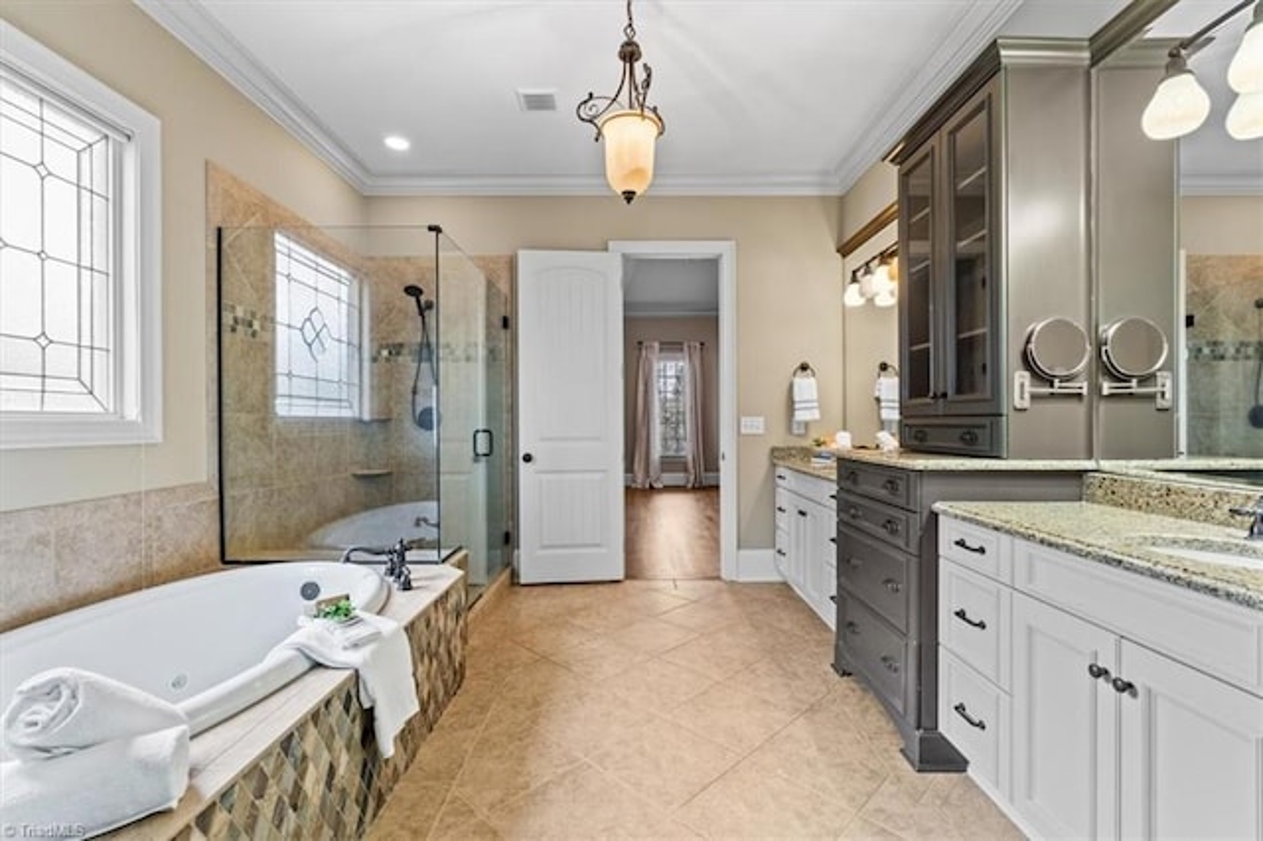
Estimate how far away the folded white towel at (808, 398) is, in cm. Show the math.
Endpoints: (805, 375), (807, 421)
Actual span ≈ 31.4 cm
Span in pixels = sqrt((807 - 805)^2 + (421 - 375)^2) = 46 px
Focal length ≈ 540 px
Depth = focal length * actual span / span in pixels = 540 * 31.4 / 46 = 368.6 cm
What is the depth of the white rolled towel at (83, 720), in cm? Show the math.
Endpoints: (5, 756), (183, 712)
Actual span ≈ 31.3 cm
Span in pixels = sqrt((183 - 5)^2 + (756 - 712)^2) = 183 px
Depth = focal length * actual span / span in pixels = 540 * 31.3 / 183 = 92.4 cm
